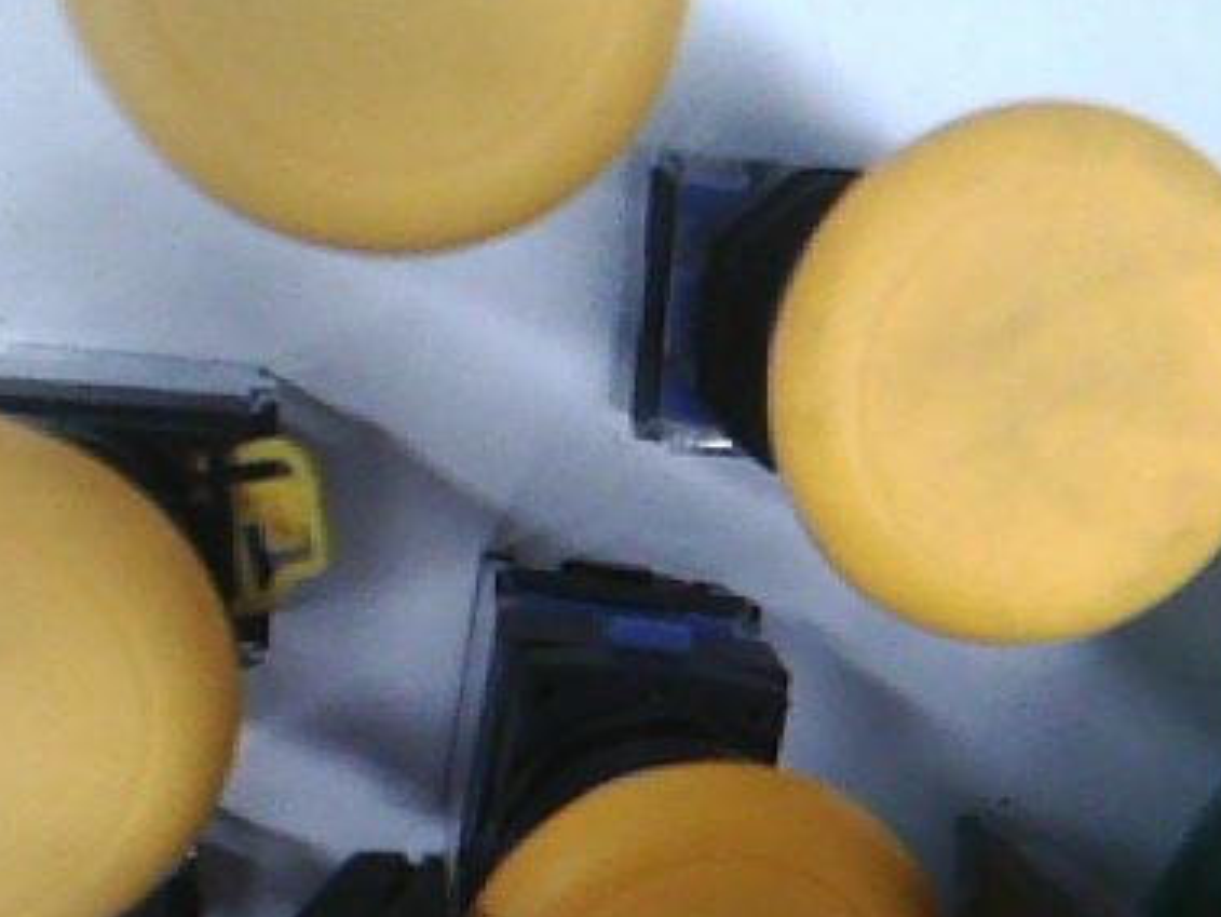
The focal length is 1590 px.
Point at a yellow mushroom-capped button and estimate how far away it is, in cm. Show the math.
Position in the image: (1031, 354)
Edges: (1031, 105), (1031, 639)
Apparent span = 639 - 105 = 534 px
True span ≈ 3.8 cm
Depth = focal length * true span / apparent span = 1590 * 3.8 / 534 = 11.3 cm
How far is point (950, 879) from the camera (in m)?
0.207
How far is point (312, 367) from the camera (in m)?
0.174
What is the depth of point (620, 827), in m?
0.115
